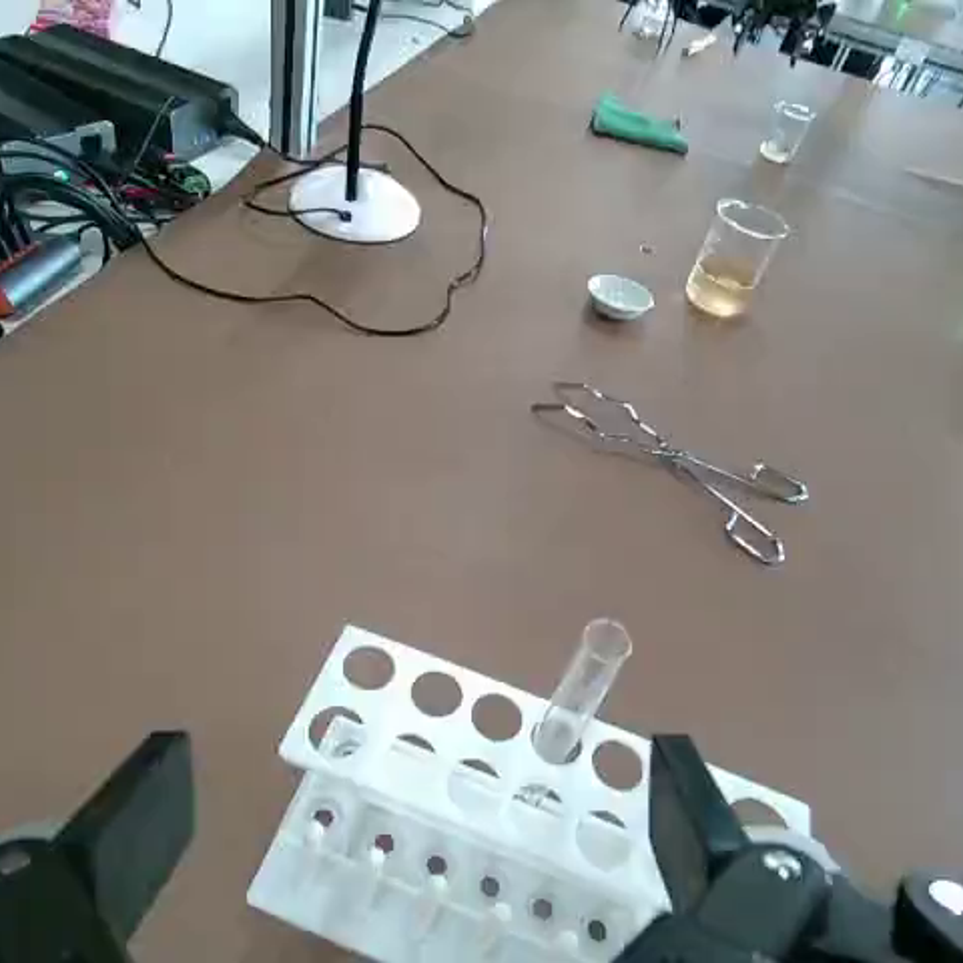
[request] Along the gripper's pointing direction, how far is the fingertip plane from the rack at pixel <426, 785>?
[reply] 0.149 m
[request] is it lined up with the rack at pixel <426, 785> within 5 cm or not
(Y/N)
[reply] N
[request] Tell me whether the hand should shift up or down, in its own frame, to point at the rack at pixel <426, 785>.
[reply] down
